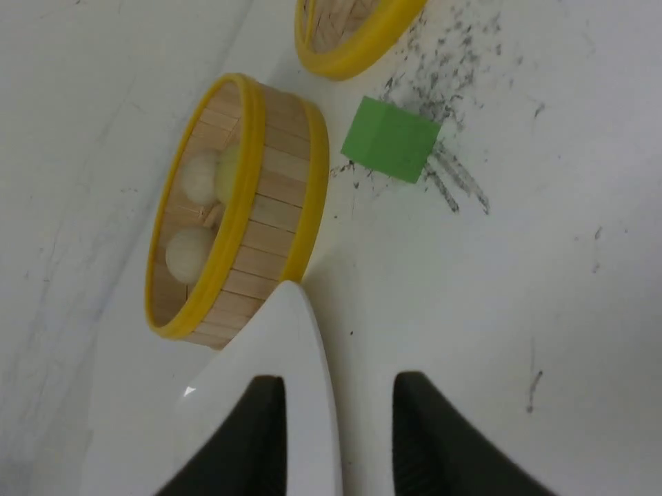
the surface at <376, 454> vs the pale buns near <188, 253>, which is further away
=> pale buns near <188, 253>
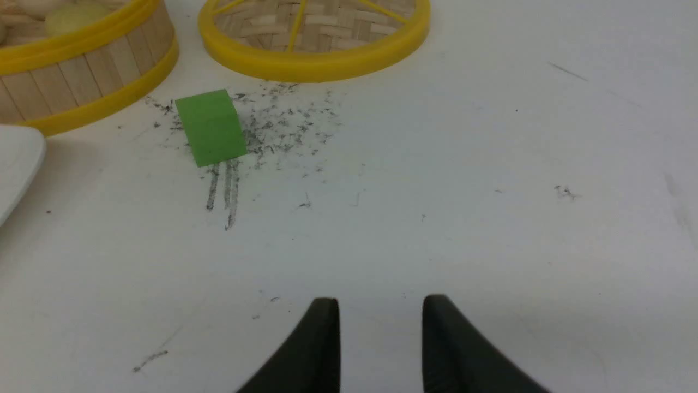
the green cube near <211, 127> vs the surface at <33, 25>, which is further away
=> surface at <33, 25>
